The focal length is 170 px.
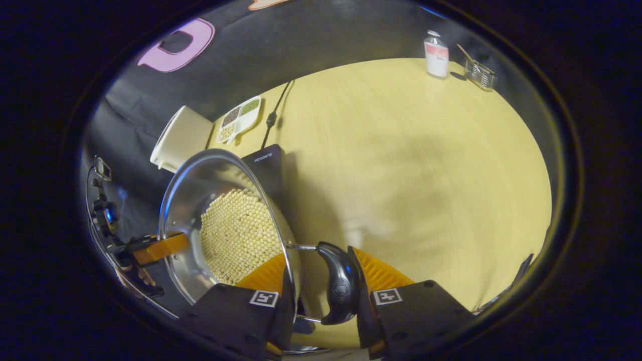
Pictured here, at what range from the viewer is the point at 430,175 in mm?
198

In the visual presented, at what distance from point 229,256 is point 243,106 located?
1.480 ft

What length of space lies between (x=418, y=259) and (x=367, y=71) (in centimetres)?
47.8

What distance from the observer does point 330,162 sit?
0.851ft

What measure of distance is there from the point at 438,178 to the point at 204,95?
64.9 centimetres

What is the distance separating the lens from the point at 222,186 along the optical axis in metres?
0.214

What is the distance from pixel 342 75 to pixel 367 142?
10.59 inches

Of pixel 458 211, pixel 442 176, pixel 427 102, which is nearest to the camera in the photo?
pixel 458 211

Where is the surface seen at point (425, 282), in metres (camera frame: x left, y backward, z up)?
(-0.062, -0.063, -0.066)

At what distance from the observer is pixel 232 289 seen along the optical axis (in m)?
0.062

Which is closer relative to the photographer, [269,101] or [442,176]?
[442,176]

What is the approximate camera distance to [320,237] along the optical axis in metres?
0.223

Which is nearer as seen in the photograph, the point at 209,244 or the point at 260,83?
the point at 209,244

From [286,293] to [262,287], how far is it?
1.7 cm

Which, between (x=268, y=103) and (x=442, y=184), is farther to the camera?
(x=268, y=103)

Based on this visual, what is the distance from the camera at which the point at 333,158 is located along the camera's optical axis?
260mm

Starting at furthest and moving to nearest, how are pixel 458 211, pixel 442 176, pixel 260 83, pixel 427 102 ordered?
pixel 260 83 → pixel 427 102 → pixel 442 176 → pixel 458 211

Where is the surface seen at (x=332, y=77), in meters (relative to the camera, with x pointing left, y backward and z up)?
(-0.030, -0.344, 0.325)

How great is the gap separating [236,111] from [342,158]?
384 millimetres

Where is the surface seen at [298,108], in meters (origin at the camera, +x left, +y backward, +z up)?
(0.053, -0.332, 0.199)

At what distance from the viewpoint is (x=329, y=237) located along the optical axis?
0.219 meters

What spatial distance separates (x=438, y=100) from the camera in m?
0.224

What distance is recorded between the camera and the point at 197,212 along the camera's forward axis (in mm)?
223
